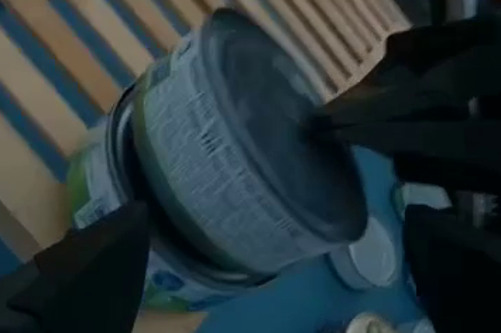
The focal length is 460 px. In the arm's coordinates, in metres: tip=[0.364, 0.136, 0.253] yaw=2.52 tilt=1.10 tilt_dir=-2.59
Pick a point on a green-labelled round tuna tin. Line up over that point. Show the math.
Green-labelled round tuna tin: at (186, 285)
Spot straight below the gripper: (191, 275)
Offset right in the image ≈ 0.003 m
Offset up in the image ≈ 0.000 m
Image right, in the arm's axes = (cos(yaw), sin(yaw)) = (cos(2.52), sin(2.52)) = (-0.813, 0.582)
Image up, in the arm's axes = (-sin(yaw), cos(yaw)) = (-0.582, -0.813)
Move = offset right · image right + offset up · image up = 0.003 · (-0.813, 0.582) + 0.000 · (-0.582, -0.813) = (-0.002, 0.002) m
New position = tip + move = (0.364, 0.136) + (-0.002, 0.002) = (0.362, 0.138) m
Distance to move = √((-0.002)² + 0.002²) = 0.003 m
Lined up already (within 0.02 m)? 0.003 < 0.02, so yes
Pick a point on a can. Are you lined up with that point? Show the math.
Can: at (256, 186)
Spot straight below the gripper: (191, 275)
Offset right in the image ≈ -0.003 m
Offset up in the image ≈ 0.014 m
Image right, in the arm's axes = (cos(yaw), sin(yaw)) = (cos(2.52), sin(2.52)) = (-0.813, 0.582)
Image up, in the arm's axes = (-sin(yaw), cos(yaw)) = (-0.582, -0.813)
Move = offset right · image right + offset up · image up = -0.003 · (-0.813, 0.582) + 0.014 · (-0.582, -0.813) = (-0.006, -0.013) m
New position = tip + move = (0.364, 0.136) + (-0.006, -0.013) = (0.358, 0.123) m
Distance to move = √((-0.006)² + (-0.013)²) = 0.014 m
Lined up (within 0.02 m)? 0.014 < 0.02, so yes
